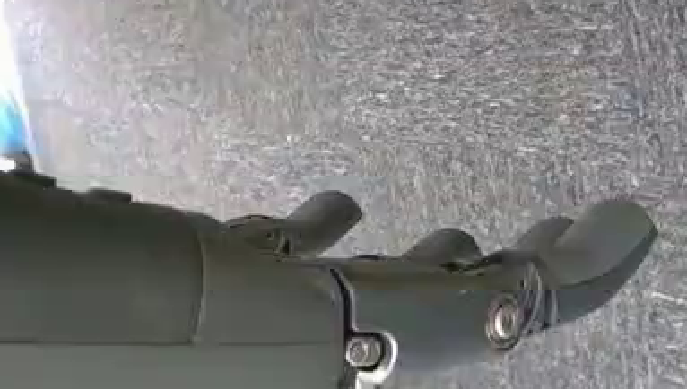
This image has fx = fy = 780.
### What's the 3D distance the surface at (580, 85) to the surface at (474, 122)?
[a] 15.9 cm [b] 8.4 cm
[a] 15.9 cm

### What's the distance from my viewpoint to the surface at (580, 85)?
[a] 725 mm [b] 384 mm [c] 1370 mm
[a] 725 mm

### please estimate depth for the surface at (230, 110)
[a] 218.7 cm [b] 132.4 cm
[b] 132.4 cm

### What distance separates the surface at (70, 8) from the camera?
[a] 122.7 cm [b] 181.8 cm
[b] 181.8 cm

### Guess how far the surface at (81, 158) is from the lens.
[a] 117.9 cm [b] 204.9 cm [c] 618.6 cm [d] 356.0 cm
[b] 204.9 cm

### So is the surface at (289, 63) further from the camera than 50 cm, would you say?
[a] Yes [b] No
[a] Yes

